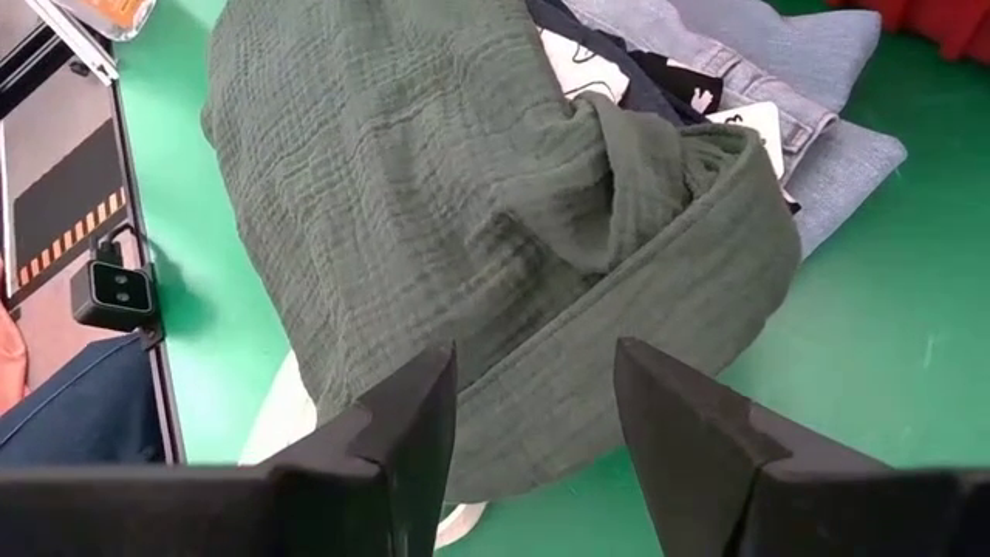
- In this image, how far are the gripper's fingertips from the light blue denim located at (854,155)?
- Around 7.8 in
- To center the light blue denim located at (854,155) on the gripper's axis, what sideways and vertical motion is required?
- 5.8 in right, then 1.2 in up
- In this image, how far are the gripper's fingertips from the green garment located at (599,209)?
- Around 2.9 in
